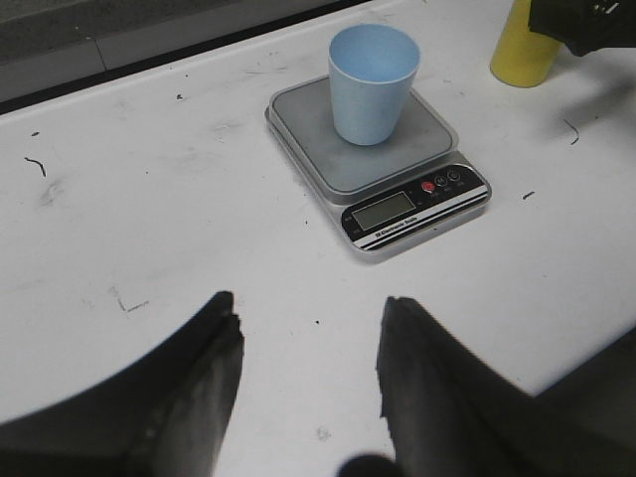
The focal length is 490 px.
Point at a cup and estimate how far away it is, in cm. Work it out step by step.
Position in the image: (374, 59)
Edges: (374, 24), (374, 143)
Apparent size = 143 - 24 = 119 px
Real size ≈ 10.0 cm
Depth = focal length × real size / apparent size = 490 × 10.0 / 119 = 41.2 cm
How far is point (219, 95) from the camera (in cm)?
54.0
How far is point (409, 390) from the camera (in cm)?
10.0
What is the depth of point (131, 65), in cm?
55.9
